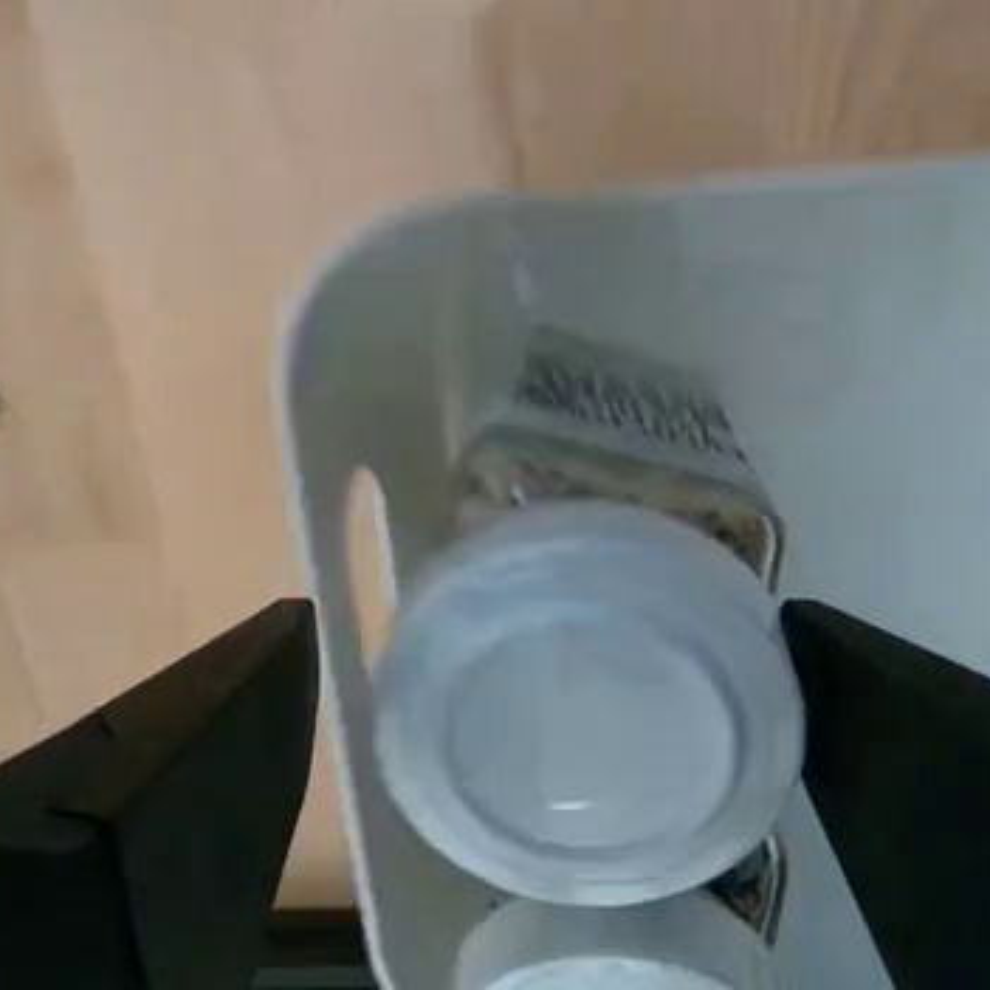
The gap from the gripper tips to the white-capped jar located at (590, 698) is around 2 centimetres.
